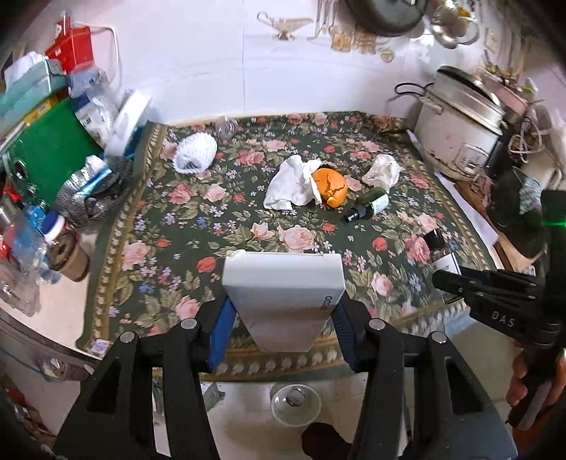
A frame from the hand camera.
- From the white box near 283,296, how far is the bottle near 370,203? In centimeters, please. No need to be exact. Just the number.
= 26
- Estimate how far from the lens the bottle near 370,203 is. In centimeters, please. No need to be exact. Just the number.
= 31
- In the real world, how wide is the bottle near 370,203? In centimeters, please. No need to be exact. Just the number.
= 4
